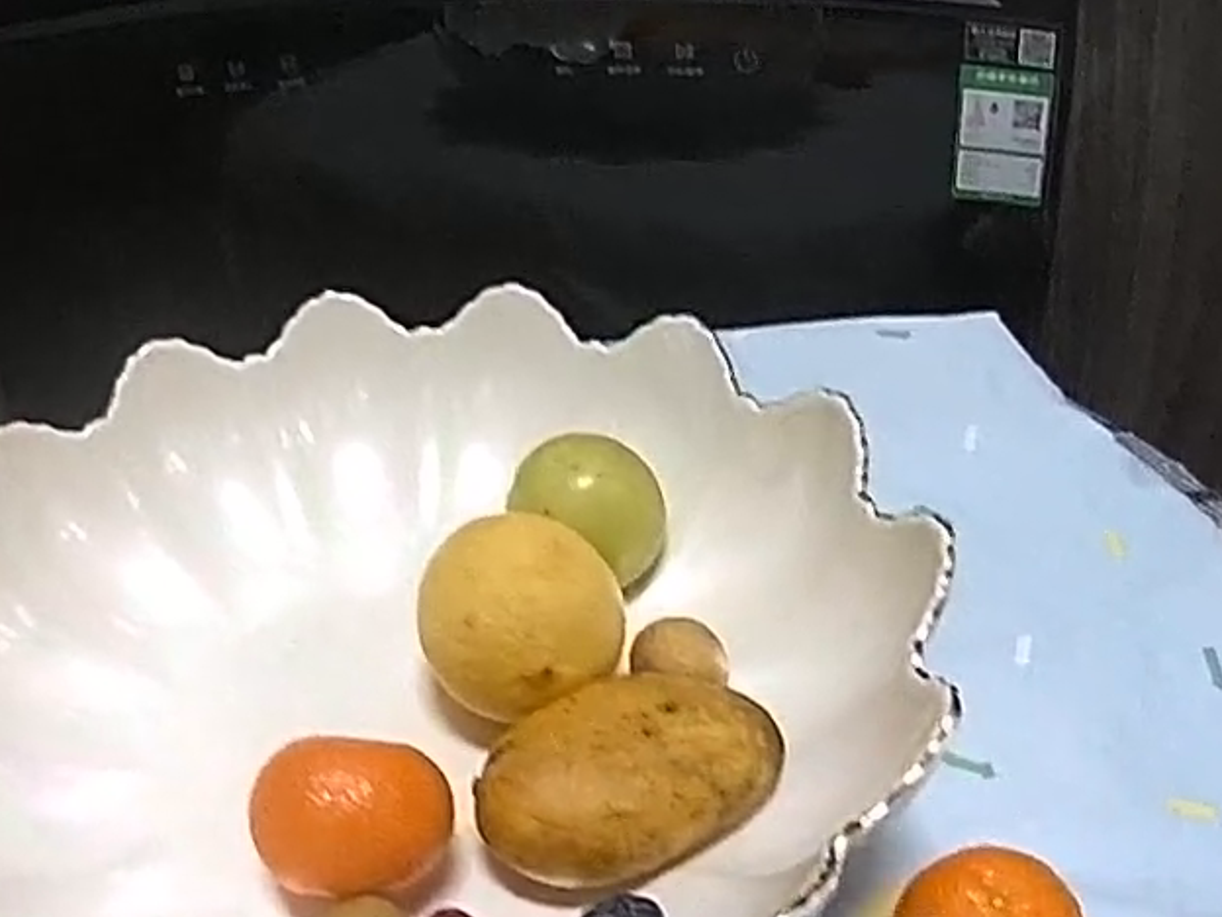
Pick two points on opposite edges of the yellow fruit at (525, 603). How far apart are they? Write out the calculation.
Actual size ≈ 5.2 cm
Opposite edges: (423, 655), (605, 563)
Apparent size = sqrt((605 - 423)^2 + (655 - 563)^2) = 204 px
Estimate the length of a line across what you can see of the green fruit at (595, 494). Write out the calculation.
Actual size ≈ 4.7 cm
Opposite edges: (531, 451), (664, 541)
Apparent size = sqrt((664 - 531)^2 + (541 - 451)^2) = 161 px
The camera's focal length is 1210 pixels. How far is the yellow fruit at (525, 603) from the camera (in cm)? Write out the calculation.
Distance from the camera = focal length * actual size / apparent size = 1210 * 5.2 / 204 = 30.8 cm
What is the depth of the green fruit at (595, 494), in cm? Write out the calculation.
Distance from the camera = focal length * actual size / apparent size = 1210 * 4.7 / 161 = 35.3 cm
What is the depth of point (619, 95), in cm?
50.6
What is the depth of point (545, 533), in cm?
30.6
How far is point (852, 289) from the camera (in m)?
0.540
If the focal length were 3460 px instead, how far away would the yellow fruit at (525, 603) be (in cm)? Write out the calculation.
Distance from the camera = focal length * actual size / apparent size = 3460 * 5.2 / 204 = 88.2 cm
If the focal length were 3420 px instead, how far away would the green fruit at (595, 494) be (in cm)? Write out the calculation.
Distance from the camera = focal length * actual size / apparent size = 3420 * 4.7 / 161 = 99.8 cm
